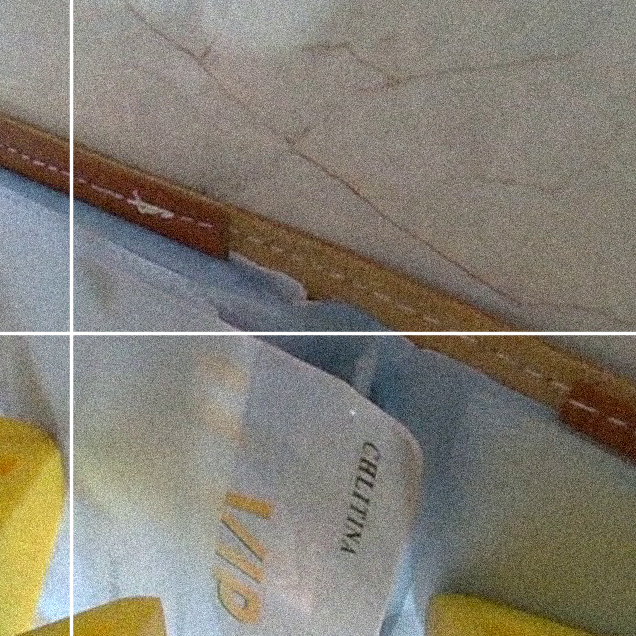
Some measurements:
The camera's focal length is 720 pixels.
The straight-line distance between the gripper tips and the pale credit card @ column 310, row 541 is 1.2 centimetres.
